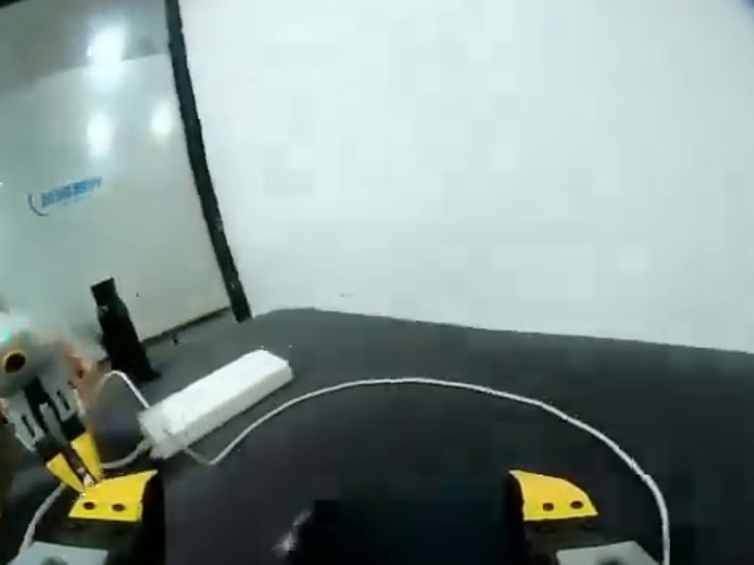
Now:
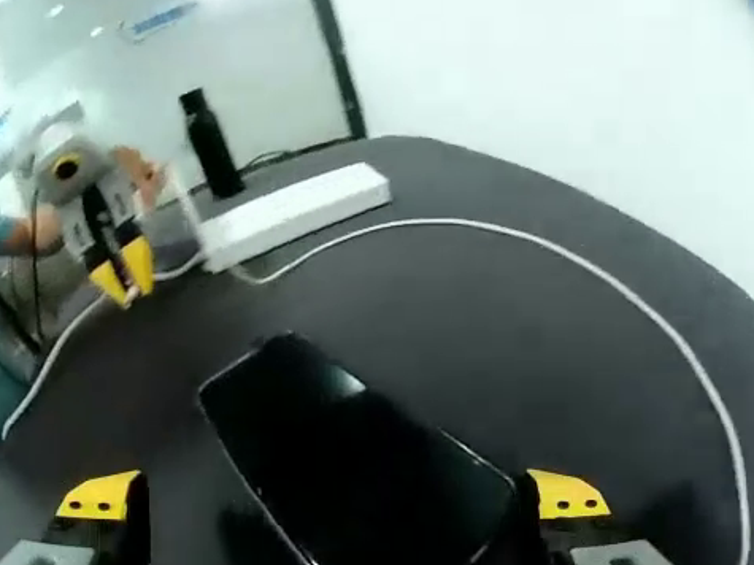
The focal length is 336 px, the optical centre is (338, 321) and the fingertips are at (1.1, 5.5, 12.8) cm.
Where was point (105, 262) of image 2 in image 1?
[57, 454]
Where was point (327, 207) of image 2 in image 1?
[247, 391]
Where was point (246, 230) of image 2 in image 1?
[184, 419]
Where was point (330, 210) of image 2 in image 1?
[250, 394]
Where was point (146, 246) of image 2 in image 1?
[91, 439]
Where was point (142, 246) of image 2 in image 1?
[88, 439]
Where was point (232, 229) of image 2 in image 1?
[170, 419]
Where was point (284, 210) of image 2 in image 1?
[213, 397]
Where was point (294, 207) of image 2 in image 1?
[220, 394]
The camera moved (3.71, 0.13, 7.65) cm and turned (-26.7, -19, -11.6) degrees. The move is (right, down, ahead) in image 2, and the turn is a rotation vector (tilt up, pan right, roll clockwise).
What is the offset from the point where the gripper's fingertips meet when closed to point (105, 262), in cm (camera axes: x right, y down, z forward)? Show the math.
In image 1: (57, 454)
Lens distortion: too large to triangulate
Depth by eye ≈ 22.5 cm
Right of the camera ≈ -19.1 cm
Down from the camera ≈ -4.8 cm
From the fingertips = (right, down, depth) - fingertips = (-19.1, -4.8, 22.5) - (1.1, 5.5, 12.8) = (-20.2, -10.3, 9.7) cm
If I closed now, would that point be between the fingertips? no
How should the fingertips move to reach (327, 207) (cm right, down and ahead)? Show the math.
In image 1: (247, 391)
Lens distortion: too large to triangulate
Depth by eye ≈ 31.5 cm
Right of the camera ≈ -1.0 cm
Down from the camera ≈ -11.2 cm
From the fingertips = (right, down, depth) - fingertips = (-1.0, -11.2, 31.5) - (1.1, 5.5, 12.8) = (-2.1, -16.7, 18.7) cm
If I closed now, would that point be between the fingertips? no
